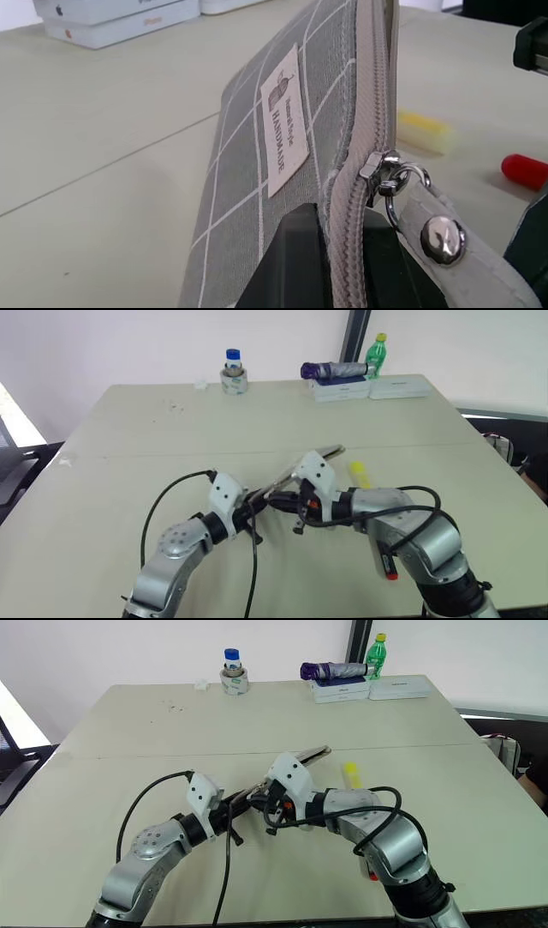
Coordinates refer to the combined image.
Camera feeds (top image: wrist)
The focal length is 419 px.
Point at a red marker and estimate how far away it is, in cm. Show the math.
Pixel: (526, 173)
Edges: (519, 185), (530, 158)
Size in the image = √((530 - 519)² + (185 - 158)²) = 29 px
Physical size ≈ 1.8 cm
Distance = focal length × physical size / size in the image = 419 × 1.8 / 29 = 26.0 cm
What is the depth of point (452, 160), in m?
0.28
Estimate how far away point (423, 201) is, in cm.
7.6
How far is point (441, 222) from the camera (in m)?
0.07
